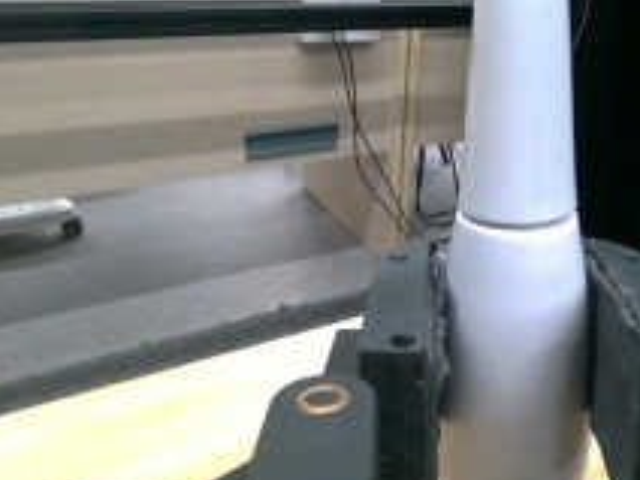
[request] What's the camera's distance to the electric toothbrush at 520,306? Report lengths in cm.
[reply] 8.8 cm
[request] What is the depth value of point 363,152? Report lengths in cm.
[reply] 158.8 cm
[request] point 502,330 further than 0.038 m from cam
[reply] yes
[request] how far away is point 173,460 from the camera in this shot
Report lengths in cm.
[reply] 36.9 cm
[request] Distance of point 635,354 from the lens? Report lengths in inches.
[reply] 2.9 in
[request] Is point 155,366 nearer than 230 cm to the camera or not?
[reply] yes
